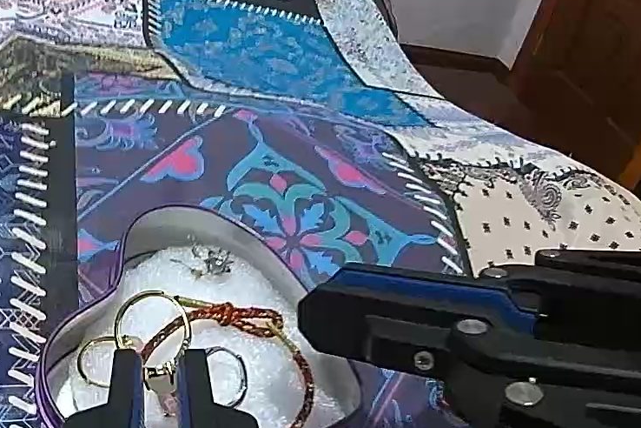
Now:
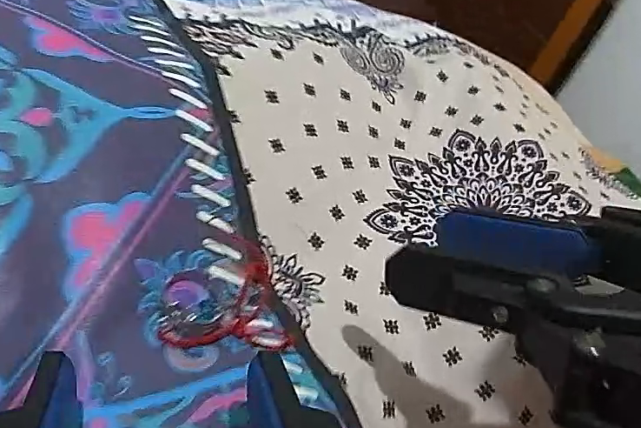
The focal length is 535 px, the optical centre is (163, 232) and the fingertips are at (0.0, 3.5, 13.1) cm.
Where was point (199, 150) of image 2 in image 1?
[452, 270]
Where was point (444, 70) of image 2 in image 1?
[589, 204]
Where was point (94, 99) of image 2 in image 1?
[387, 226]
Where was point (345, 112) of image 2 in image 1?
[527, 239]
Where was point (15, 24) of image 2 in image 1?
[312, 154]
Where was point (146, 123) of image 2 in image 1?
[422, 248]
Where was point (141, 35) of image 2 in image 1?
[396, 171]
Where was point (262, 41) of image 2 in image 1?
[474, 180]
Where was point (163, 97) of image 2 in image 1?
[427, 227]
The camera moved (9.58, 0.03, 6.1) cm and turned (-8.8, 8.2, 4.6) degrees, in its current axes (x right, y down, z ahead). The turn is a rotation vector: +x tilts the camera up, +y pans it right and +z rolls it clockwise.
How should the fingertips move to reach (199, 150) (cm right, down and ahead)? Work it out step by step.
In image 1: (452, 270)
Lens distortion: too large to triangulate
Depth by eye ≈ 19.8 cm
Right of the camera = (x − centre x) × depth / focal length = (199 − 163) × 19.8 / 535 = 1.3 cm
Down from the camera = (y − centre y) × depth / focal length = (150 − 232) × 19.8 / 535 = -3.0 cm
From the fingertips = (right, down, depth) − fingertips = (1.3, -3.0, 19.8) − (0.0, 3.5, 13.1) = (1.3, -6.5, 6.7) cm
Between the fingers? no
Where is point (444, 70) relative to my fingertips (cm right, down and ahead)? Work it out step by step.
In image 1: (589, 204)
Lens distortion: too large to triangulate
Depth by eye ≈ 25.7 cm
Right of the camera ≈ 15.5 cm
Down from the camera ≈ -8.9 cm
From the fingertips = (right, down, depth) − fingertips = (15.5, -8.9, 25.7) − (0.0, 3.5, 13.1) = (15.5, -12.4, 12.6) cm
Between the fingers? no
